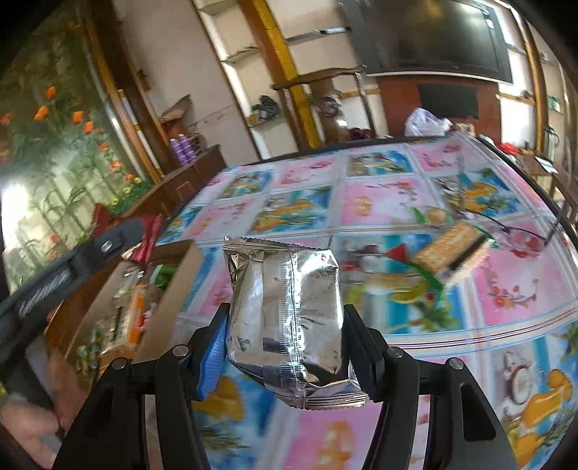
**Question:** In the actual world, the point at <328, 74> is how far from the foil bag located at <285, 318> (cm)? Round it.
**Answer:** about 109 centimetres

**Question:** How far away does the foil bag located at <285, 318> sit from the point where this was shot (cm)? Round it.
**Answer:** about 10 centimetres

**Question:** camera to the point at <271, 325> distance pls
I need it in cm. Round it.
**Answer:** about 10 centimetres

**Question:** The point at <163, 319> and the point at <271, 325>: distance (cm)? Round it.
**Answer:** about 19 centimetres

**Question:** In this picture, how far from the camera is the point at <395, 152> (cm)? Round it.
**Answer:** about 41 centimetres

